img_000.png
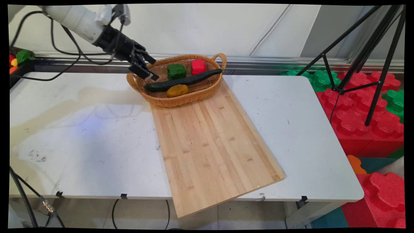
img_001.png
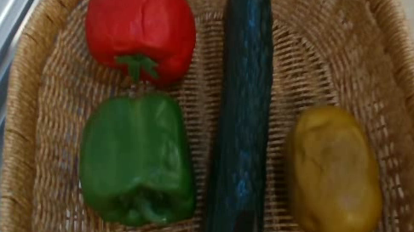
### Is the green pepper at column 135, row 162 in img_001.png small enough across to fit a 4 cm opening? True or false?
false

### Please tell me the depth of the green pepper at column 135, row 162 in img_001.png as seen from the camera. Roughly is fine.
Roughly 31 cm from the viewpoint.

